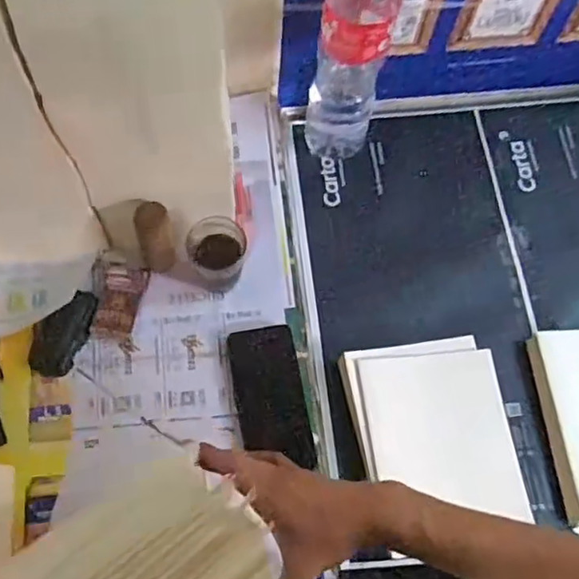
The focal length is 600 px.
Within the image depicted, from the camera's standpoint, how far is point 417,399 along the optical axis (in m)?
0.718

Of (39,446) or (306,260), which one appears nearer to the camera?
(39,446)

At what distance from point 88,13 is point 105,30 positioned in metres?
0.024

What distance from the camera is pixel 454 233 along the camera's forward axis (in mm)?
880

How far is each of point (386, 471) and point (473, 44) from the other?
0.592 m

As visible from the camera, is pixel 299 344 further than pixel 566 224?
No

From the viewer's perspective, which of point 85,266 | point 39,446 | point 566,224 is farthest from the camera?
point 566,224

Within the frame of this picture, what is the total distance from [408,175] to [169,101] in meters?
0.368

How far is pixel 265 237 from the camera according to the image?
2.594ft

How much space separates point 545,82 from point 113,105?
2.083 feet

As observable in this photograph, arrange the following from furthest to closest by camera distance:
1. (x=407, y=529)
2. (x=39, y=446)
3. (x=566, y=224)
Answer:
1. (x=566, y=224)
2. (x=39, y=446)
3. (x=407, y=529)

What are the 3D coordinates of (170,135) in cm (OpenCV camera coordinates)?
(-15.4, -19.7, 77.0)

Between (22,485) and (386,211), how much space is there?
0.610 metres

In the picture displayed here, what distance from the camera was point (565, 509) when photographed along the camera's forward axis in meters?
0.712

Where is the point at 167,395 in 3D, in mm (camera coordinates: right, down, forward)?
(-146, 127, 701)

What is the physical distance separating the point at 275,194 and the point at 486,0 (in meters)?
0.360

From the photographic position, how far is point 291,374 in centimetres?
71.4

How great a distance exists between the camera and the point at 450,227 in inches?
34.80

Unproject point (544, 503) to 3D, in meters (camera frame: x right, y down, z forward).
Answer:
(0.297, 0.253, 0.723)

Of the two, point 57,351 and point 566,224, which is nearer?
point 57,351

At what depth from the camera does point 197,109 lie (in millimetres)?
764

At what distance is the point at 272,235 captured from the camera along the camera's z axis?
0.791 metres

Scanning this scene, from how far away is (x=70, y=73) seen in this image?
0.681 meters
